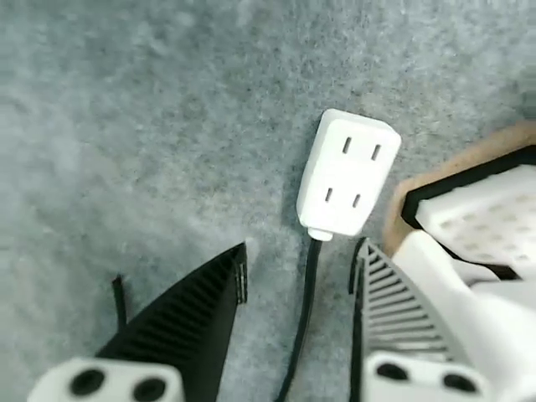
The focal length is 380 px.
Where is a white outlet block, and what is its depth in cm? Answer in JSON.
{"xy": [347, 173], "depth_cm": 15.2}
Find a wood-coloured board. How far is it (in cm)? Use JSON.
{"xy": [445, 169], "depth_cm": 16.9}
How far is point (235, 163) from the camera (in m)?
0.167
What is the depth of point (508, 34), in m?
0.144
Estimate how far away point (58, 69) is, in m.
0.149
